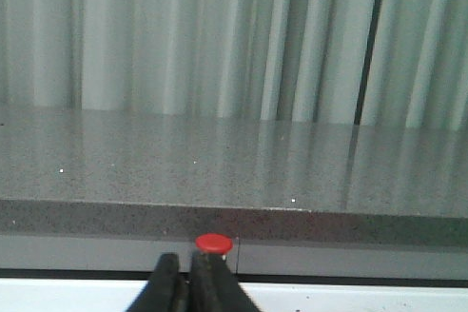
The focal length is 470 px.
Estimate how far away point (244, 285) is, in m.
0.558
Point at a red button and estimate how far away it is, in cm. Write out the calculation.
Location: (214, 243)
Opposite edges: (196, 241), (232, 246)
Size in pixels = √((232 − 196)² + (246 − 241)²) = 36 px
Real size ≈ 3.8 cm
Depth = focal length × real size / size in pixels = 470 × 3.8 / 36 = 49.6 cm
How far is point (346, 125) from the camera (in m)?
1.072
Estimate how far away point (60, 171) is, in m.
0.619
